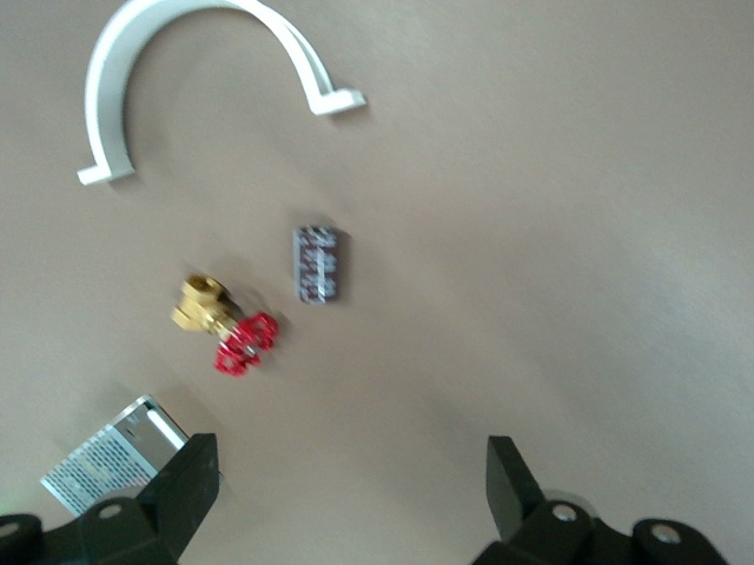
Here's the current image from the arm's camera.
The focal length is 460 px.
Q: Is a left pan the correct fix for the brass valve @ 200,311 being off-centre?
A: yes
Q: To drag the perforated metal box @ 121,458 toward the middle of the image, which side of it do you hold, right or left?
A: right
